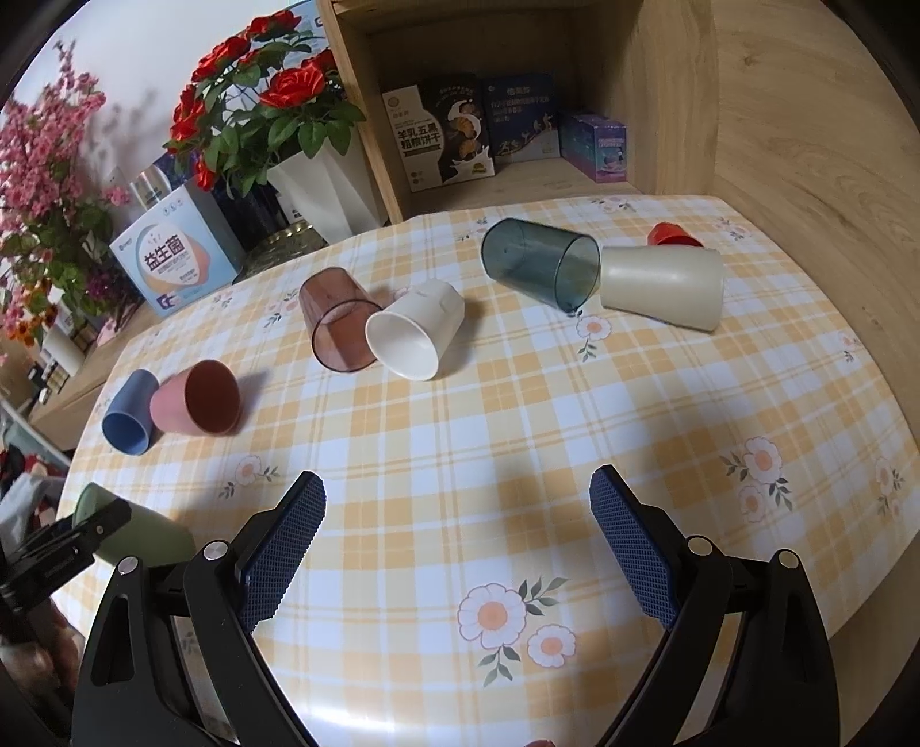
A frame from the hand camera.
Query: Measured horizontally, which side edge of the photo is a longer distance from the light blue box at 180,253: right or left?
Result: right
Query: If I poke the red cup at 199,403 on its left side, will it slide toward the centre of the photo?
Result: yes
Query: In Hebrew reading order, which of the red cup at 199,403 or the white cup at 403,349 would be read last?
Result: the red cup
